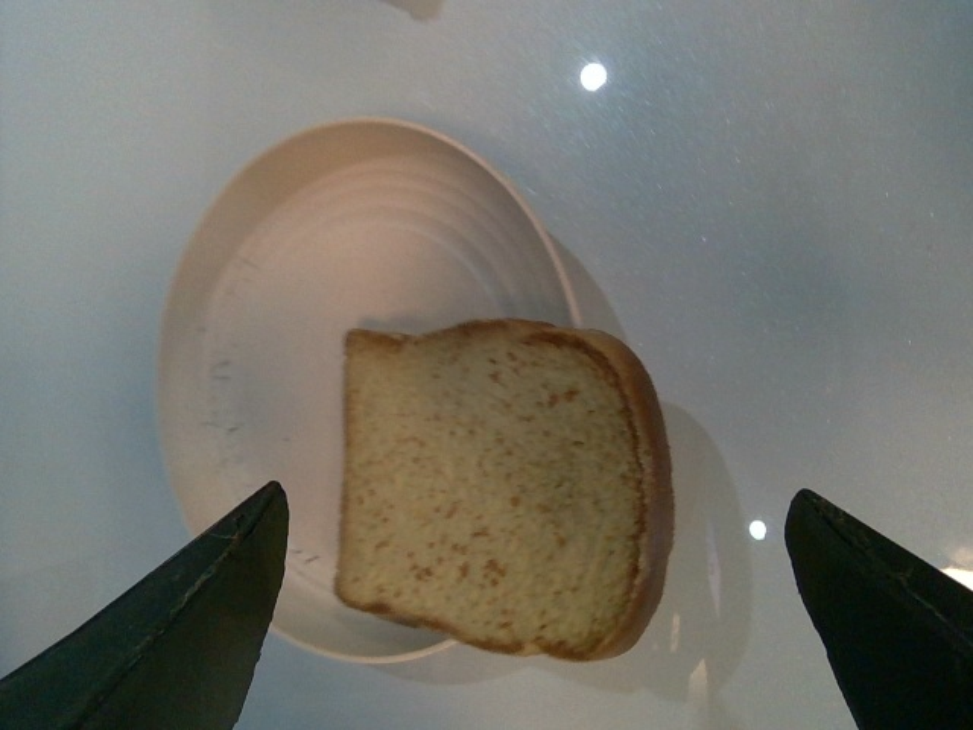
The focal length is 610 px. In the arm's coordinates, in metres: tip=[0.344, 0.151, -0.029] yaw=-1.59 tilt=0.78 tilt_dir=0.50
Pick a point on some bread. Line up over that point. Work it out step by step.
Bread: pixel (508, 493)
Spot straight below the gripper: (629, 487)
Gap right in the image ≈ -0.041 m
Gap up in the image ≈ -0.004 m
Image right, in the arm's axes = (cos(yaw), sin(yaw)) = (cos(-1.59), sin(-1.59)) = (-0.019, -1.000)
Image up, in the arm's axes = (-sin(yaw), cos(yaw)) = (1.000, -0.019)
Move = gap right × image right + gap up × image up = -0.041 × (-0.019, -1.000) + (-0.004) × (1.000, -0.019) = (-0.003, 0.041) m
Target = tip + move = (0.344, 0.151) + (-0.003, 0.041) = (0.341, 0.192) m
Length of the move = √((-0.003)² + 0.041²) = 0.041 m
Lined up already (within 0.02 m)? 0.041 ≥ 0.02, so no
